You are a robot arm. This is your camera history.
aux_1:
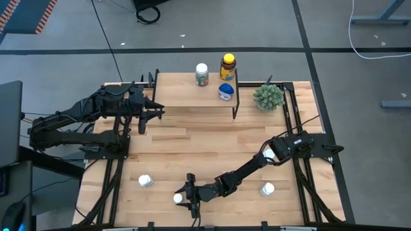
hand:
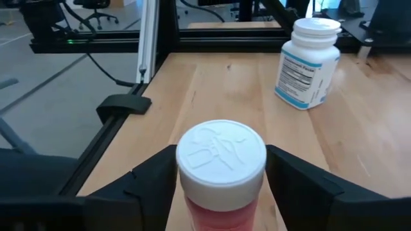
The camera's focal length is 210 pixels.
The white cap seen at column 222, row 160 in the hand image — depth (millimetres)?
81 mm
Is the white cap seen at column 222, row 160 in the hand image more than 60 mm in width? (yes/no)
no
